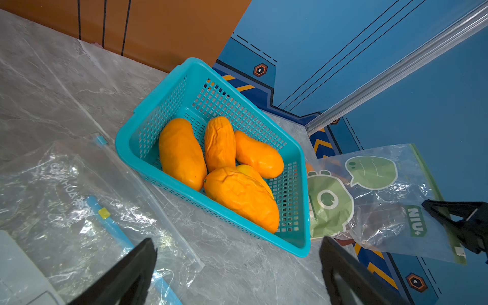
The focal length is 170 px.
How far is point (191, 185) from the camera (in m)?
0.268
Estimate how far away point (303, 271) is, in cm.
41.8
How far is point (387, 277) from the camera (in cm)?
58.5
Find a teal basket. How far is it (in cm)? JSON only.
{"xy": [194, 95], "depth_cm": 39.5}
